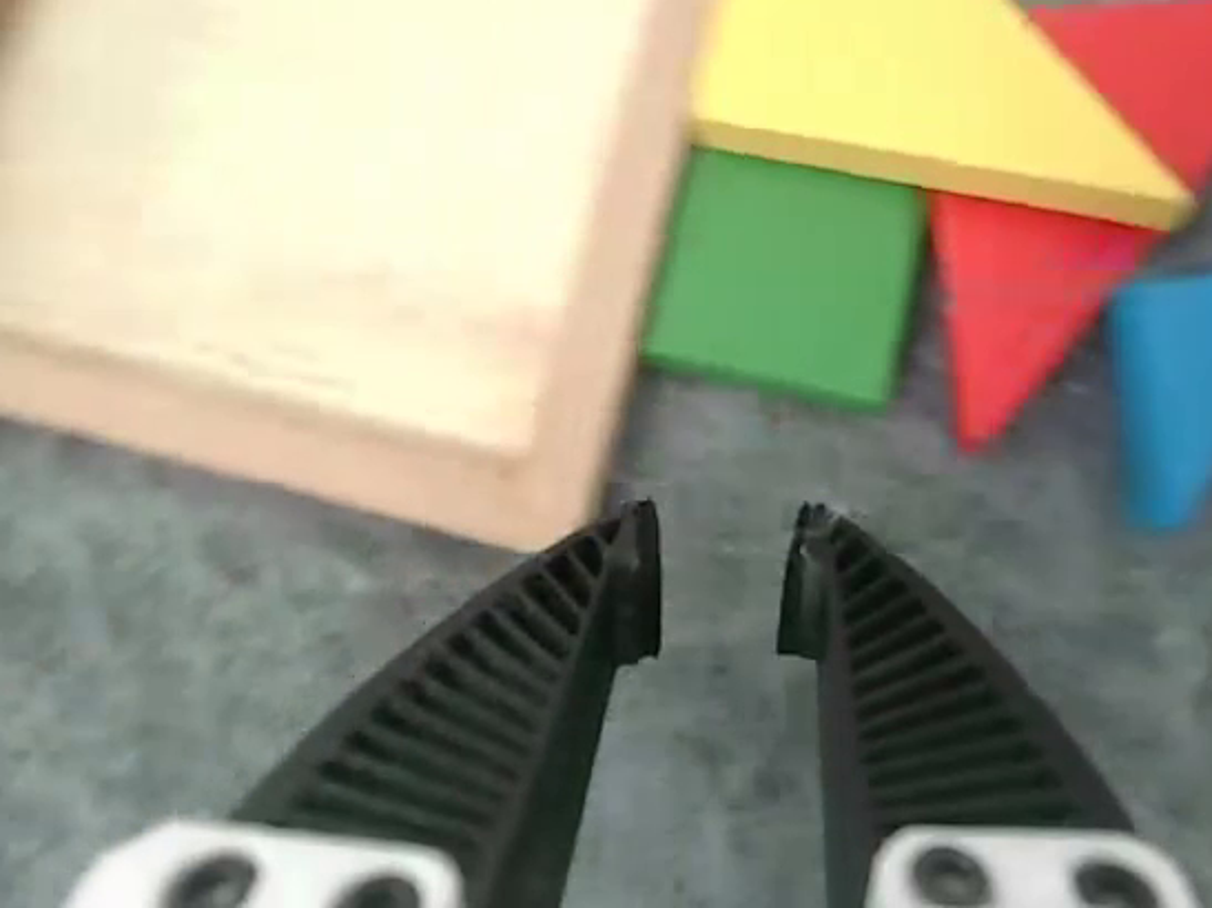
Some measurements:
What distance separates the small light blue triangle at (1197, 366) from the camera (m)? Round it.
about 0.14 metres

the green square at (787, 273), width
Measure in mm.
about 37 millimetres

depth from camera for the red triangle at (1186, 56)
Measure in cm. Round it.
about 16 centimetres

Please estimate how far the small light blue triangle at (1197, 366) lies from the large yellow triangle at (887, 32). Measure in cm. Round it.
about 7 centimetres

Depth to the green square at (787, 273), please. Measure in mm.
about 148 millimetres

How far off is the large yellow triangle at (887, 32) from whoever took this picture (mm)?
about 156 millimetres

